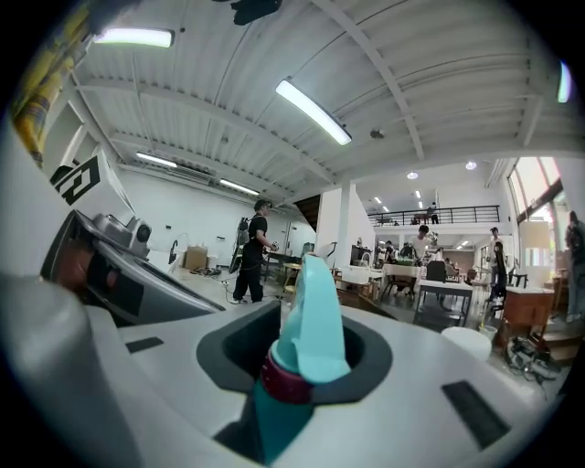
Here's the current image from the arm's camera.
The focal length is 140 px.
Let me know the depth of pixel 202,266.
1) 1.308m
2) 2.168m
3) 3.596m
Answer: 3
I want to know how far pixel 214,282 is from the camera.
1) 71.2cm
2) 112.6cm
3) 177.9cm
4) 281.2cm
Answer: 4
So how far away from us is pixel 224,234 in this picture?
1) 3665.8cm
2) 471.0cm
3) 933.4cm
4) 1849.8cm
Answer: 2
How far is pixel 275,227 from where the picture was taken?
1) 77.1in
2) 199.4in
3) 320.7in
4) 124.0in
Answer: 2
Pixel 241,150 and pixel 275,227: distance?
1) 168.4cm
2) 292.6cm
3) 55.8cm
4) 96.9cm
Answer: 2
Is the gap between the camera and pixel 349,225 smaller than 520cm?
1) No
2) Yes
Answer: 2
